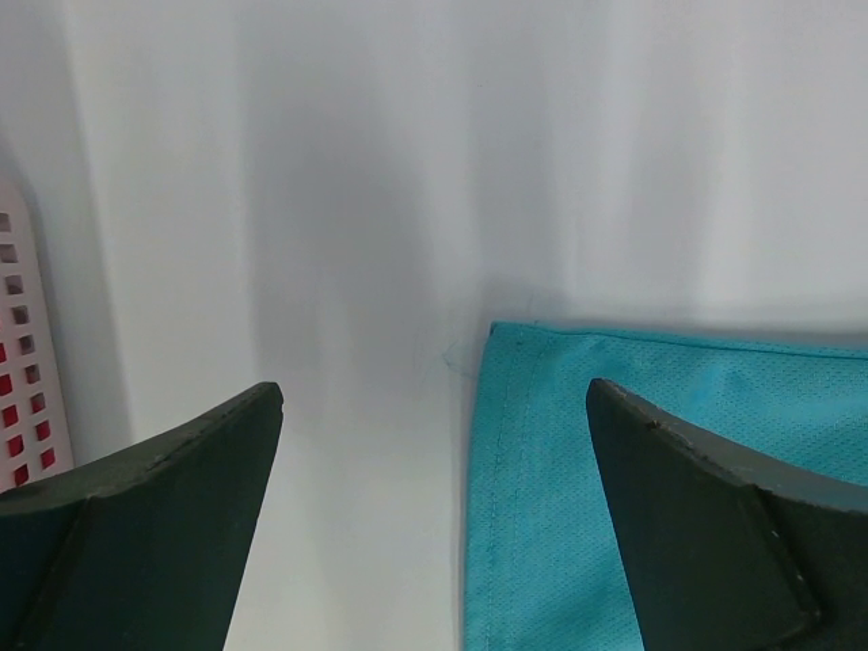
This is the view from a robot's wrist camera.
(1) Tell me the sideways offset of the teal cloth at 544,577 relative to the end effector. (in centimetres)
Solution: I'd say 3.9 centimetres right.
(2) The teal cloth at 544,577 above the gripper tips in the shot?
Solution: No.
